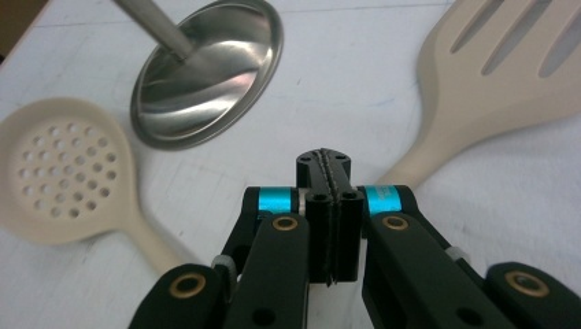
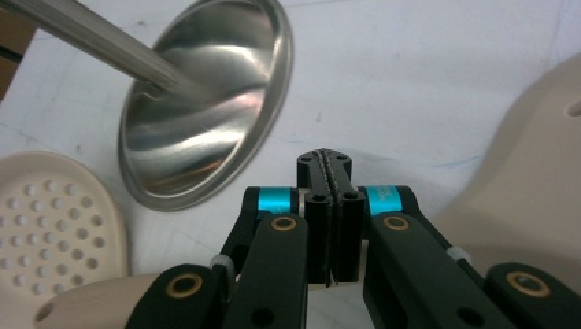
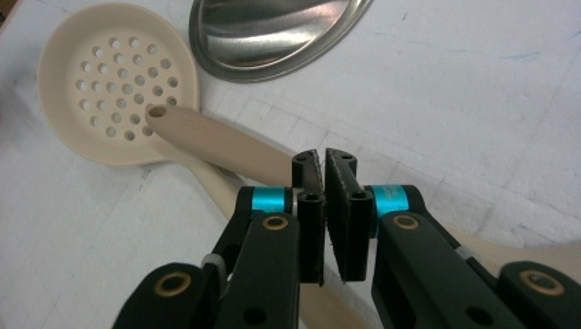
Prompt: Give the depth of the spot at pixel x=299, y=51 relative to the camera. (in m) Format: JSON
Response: {"result_m": 0.173}

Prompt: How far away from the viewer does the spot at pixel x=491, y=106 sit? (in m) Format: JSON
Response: {"result_m": 0.125}

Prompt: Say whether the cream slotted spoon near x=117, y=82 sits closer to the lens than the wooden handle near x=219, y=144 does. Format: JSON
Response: {"result": false}

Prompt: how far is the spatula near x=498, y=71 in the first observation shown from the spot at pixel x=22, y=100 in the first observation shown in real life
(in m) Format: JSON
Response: {"result_m": 0.490}

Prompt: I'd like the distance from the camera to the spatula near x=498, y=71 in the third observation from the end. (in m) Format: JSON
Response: {"result_m": 0.139}

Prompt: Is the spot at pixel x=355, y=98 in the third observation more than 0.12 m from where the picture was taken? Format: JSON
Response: {"result": true}

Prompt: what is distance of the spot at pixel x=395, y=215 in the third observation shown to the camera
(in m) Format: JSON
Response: {"result_m": 0.071}

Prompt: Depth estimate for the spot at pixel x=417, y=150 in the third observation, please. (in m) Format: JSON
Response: {"result_m": 0.133}

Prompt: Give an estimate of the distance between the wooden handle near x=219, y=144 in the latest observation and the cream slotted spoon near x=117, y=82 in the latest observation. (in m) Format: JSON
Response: {"result_m": 0.099}

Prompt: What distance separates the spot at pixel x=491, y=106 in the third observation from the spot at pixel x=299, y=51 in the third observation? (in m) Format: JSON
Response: {"result_m": 0.101}

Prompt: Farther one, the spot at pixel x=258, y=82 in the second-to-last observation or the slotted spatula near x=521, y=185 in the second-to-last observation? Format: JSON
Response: {"result": "spot at pixel x=258, y=82 in the second-to-last observation"}

